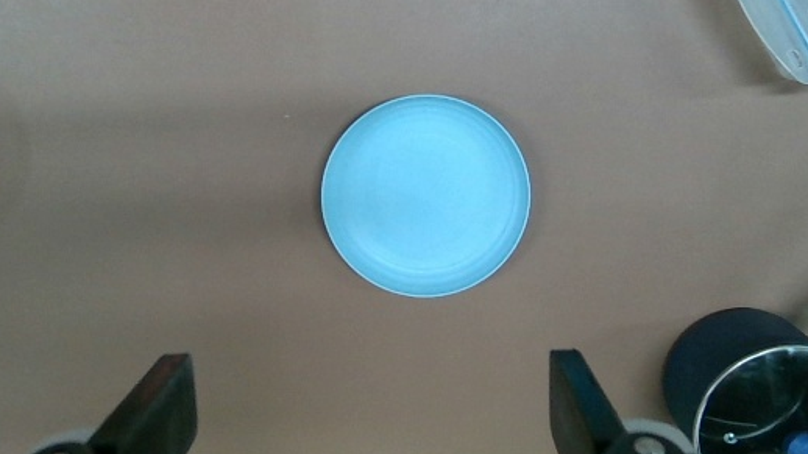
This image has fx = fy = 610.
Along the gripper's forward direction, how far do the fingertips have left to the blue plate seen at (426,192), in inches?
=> 17
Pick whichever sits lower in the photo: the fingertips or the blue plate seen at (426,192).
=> the fingertips
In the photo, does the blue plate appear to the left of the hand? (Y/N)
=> N
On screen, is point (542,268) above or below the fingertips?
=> above
